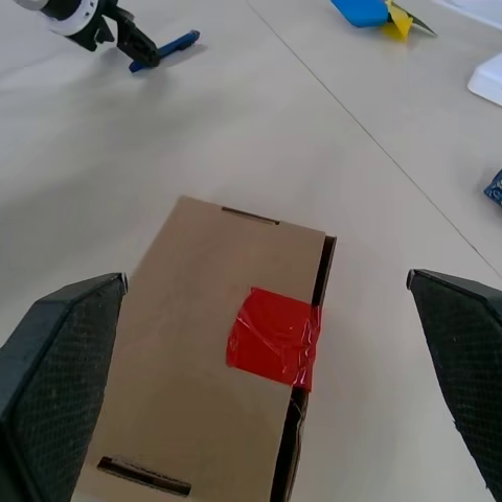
How wide is the tape where the fingers would close on it in cm? Format: JSON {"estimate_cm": 3.9}
